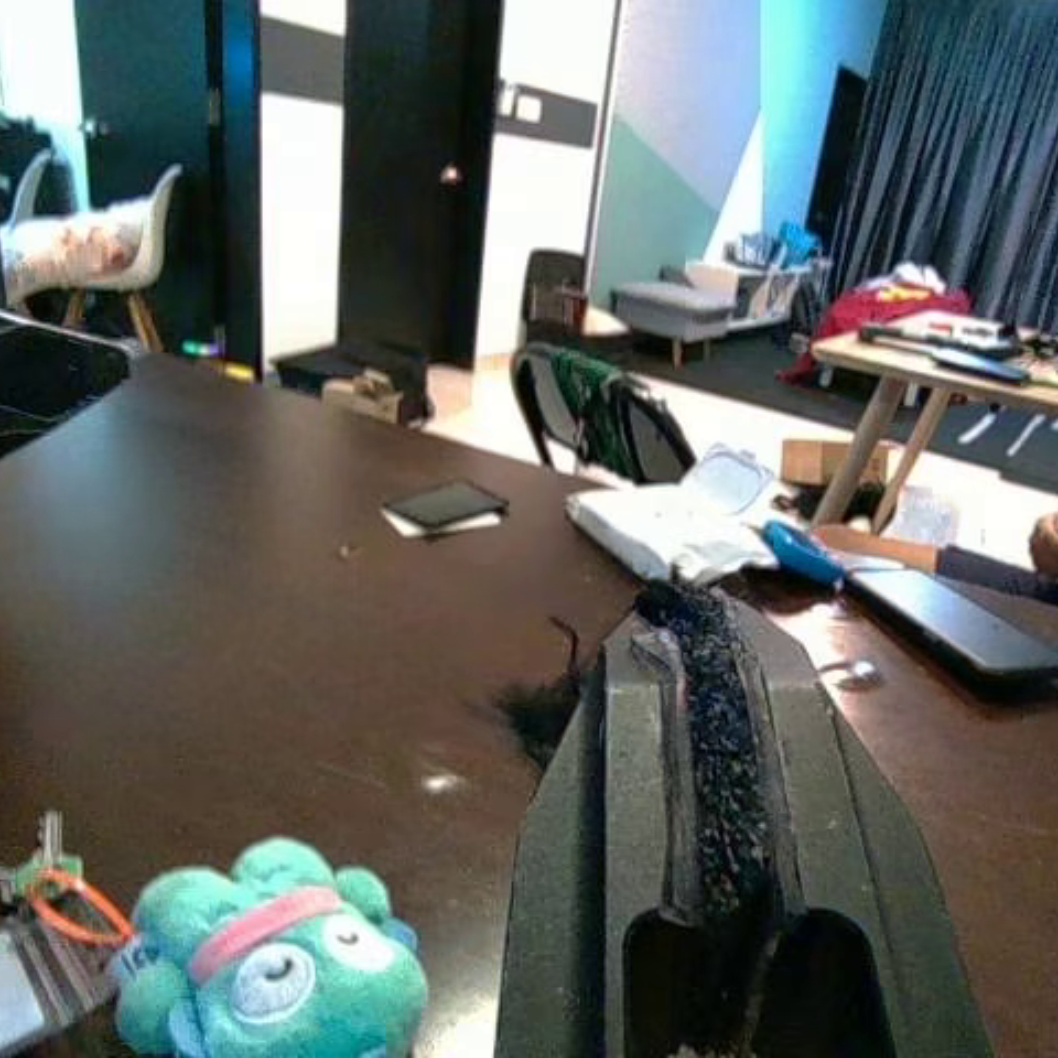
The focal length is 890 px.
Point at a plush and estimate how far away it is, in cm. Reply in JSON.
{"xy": [281, 959], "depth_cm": 25.6}
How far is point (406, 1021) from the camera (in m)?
0.258
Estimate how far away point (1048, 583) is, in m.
1.013
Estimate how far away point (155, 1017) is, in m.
0.248
